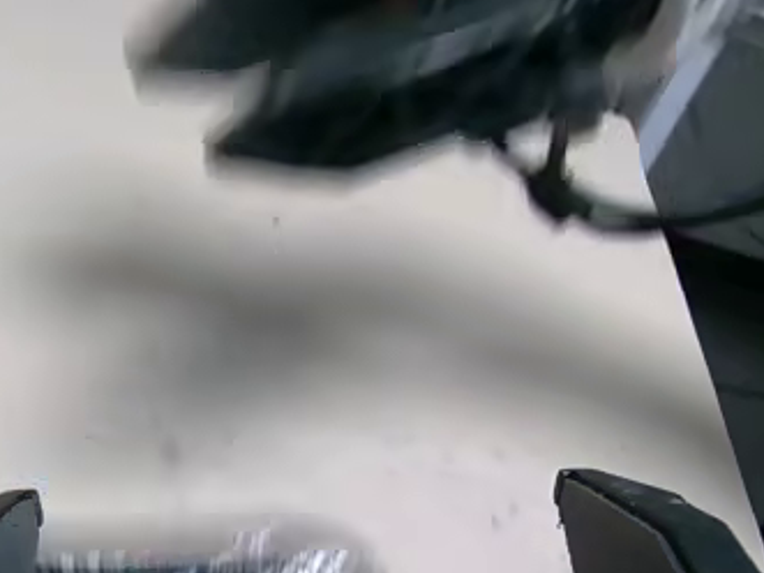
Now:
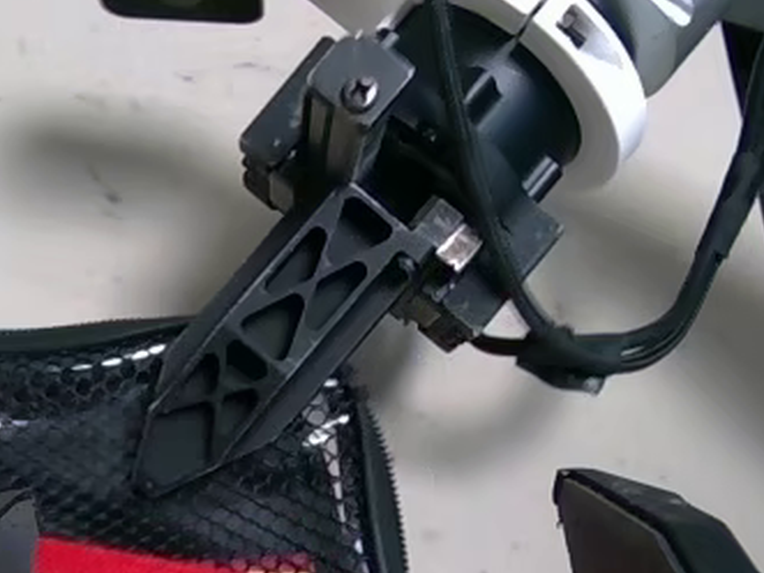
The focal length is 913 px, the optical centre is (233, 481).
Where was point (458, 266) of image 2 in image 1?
moved
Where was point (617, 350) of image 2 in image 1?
moved
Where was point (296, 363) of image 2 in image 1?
moved
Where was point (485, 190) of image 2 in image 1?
moved
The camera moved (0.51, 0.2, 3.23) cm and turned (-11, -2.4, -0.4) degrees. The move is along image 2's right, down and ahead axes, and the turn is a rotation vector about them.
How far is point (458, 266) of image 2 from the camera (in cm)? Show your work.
Match in image 1: it moved, so can't triangulate
Depth by eye ≈ 19.5 cm
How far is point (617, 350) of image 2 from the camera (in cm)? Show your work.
Match in image 1: it moved, so can't triangulate
Depth by eye ≈ 21.8 cm
